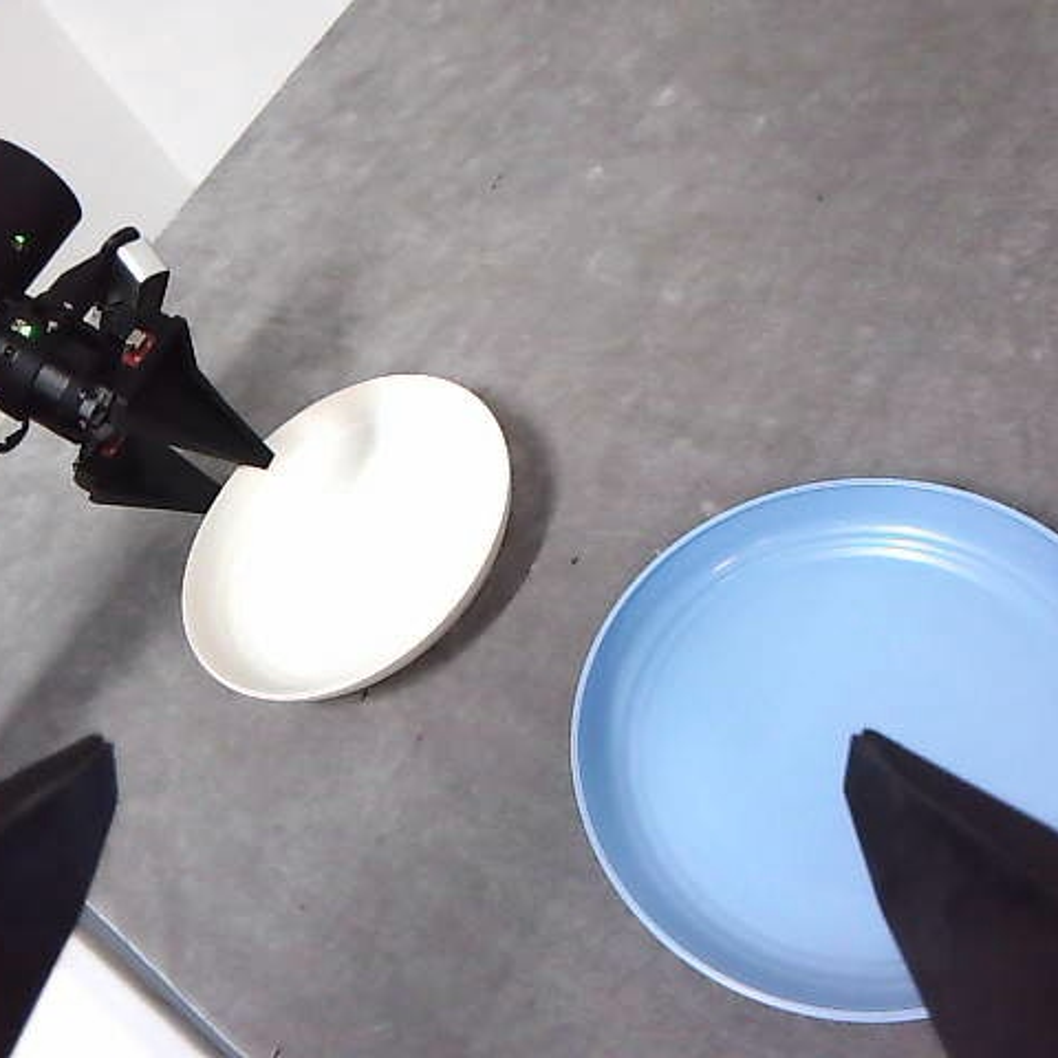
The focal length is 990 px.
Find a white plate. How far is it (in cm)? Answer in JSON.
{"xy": [338, 556], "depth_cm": 53.6}
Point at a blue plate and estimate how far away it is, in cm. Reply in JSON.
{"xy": [915, 611], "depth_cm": 37.5}
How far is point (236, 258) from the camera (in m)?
0.762
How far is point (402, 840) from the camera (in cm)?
42.8
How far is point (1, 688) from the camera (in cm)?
61.2
